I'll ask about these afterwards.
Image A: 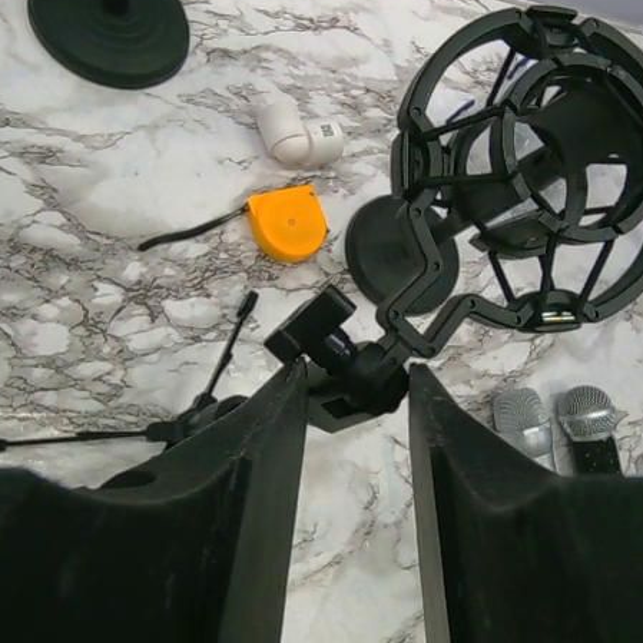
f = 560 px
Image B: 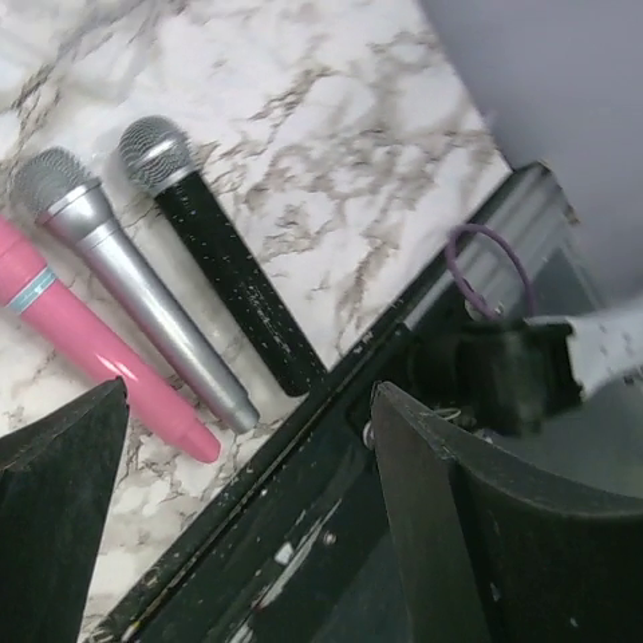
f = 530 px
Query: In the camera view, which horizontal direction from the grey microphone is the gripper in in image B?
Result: right
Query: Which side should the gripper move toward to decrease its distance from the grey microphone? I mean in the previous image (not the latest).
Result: right
